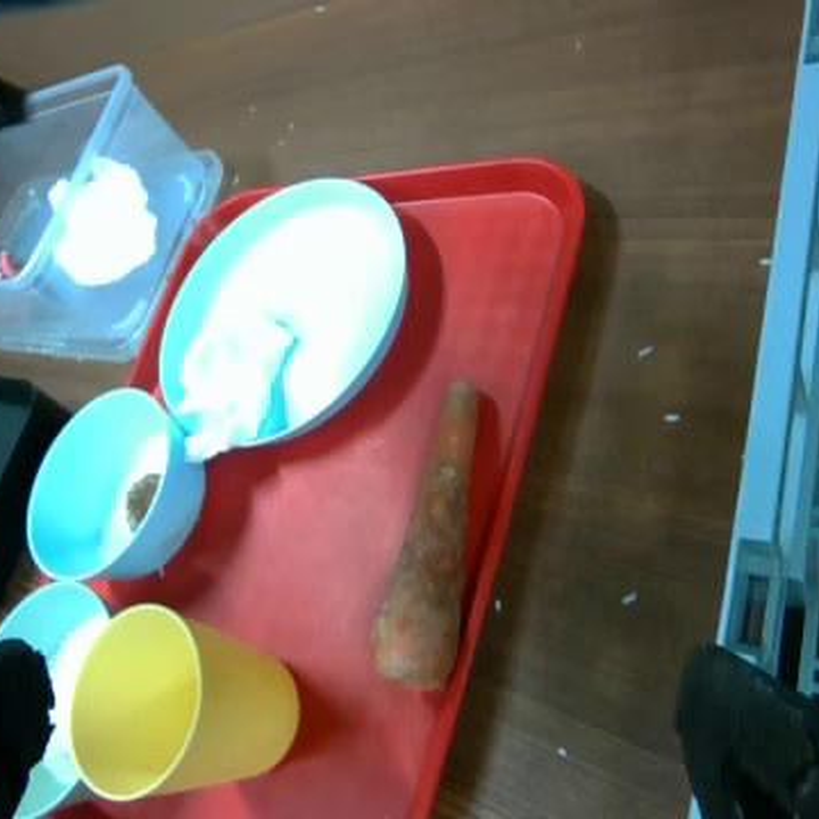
[request] Work out how far the red tray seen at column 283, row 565 is from the camera's viewpoint.
[reply] 39.2 cm
[request] Range to the plate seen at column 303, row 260?
[reply] 48.0 cm
[request] I need to center on the red tray. Shift left or right?
[reply] left
